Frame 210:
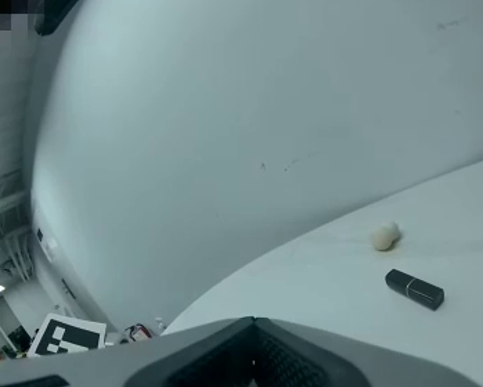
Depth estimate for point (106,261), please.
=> About 1291 millimeters
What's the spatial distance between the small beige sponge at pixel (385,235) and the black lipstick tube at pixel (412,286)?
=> About 119 millimeters
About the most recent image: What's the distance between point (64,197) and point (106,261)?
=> About 602 millimeters
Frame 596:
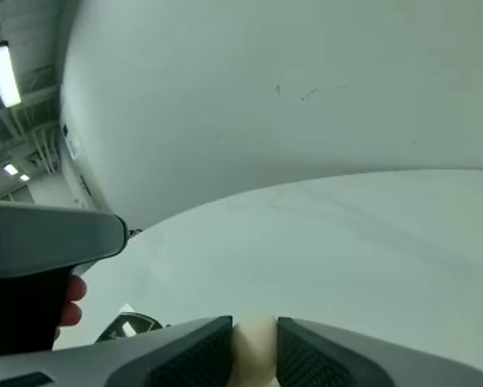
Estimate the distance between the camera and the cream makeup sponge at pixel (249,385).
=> About 86 millimeters
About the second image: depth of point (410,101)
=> About 295 millimeters
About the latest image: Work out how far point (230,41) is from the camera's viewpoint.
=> About 486 millimeters
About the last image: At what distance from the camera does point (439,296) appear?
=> About 112 millimeters
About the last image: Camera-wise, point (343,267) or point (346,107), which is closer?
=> Point (343,267)
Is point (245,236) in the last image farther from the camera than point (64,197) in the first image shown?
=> No
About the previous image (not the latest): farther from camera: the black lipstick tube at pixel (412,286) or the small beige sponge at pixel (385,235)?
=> The small beige sponge
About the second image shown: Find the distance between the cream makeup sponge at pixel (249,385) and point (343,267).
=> About 145 millimeters
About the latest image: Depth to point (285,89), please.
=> About 450 millimeters
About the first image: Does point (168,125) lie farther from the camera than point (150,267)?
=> No
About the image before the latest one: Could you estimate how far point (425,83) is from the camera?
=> About 346 millimeters
